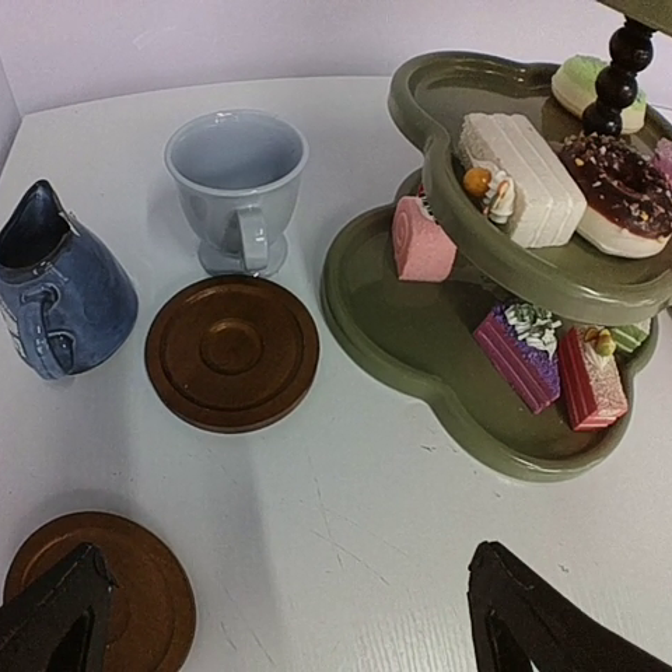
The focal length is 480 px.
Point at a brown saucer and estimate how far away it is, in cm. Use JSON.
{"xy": [233, 342], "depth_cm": 30.0}
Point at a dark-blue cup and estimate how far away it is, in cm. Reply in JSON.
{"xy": [69, 301], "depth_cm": 25.1}
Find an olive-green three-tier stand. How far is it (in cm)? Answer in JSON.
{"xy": [405, 332], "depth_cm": 31.2}
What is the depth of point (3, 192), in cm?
38.5
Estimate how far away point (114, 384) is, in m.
0.288
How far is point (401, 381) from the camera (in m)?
0.291
